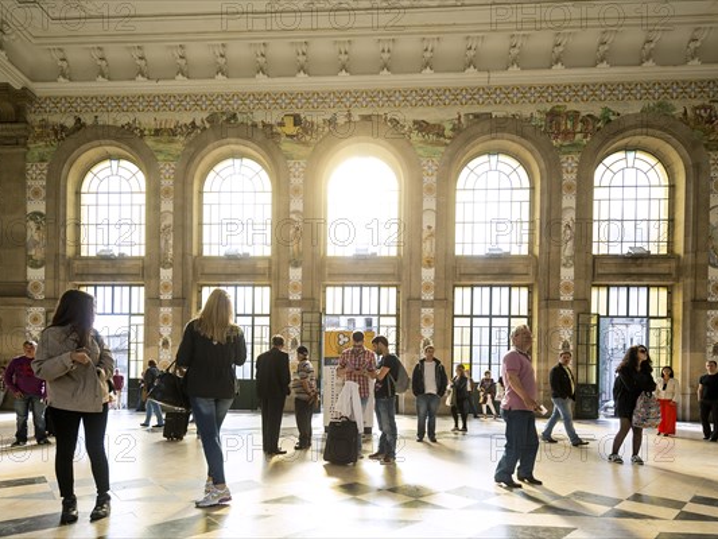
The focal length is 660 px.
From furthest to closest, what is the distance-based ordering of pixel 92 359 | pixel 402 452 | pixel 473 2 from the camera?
1. pixel 473 2
2. pixel 402 452
3. pixel 92 359

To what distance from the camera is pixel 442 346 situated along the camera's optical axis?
17.9 meters

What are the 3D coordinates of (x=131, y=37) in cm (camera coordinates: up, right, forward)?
(627, -614, 1783)

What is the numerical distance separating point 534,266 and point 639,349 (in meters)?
8.29

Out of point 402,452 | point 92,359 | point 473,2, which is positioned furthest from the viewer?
point 473,2

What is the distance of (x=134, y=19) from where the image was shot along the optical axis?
17290 mm

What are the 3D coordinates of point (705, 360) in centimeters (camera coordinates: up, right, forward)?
(-235, 896, 1726)

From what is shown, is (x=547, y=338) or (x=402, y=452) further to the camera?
(x=547, y=338)

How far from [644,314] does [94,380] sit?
1596 centimetres

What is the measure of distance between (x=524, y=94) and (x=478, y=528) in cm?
1435

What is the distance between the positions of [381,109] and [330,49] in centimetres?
215

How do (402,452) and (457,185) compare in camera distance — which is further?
(457,185)

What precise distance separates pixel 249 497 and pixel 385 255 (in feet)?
39.8

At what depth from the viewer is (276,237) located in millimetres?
18511

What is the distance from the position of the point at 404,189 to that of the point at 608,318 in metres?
6.61

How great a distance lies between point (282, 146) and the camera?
60.7 feet

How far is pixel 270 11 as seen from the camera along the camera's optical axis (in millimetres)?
16995

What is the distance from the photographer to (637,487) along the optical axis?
824 centimetres

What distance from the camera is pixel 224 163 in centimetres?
1937

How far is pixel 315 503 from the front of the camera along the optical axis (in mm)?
6973

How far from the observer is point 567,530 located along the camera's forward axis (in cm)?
618

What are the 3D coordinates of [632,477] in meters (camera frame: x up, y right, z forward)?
(-2.76, 3.63, 8.83)

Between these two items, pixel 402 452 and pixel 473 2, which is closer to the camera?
pixel 402 452
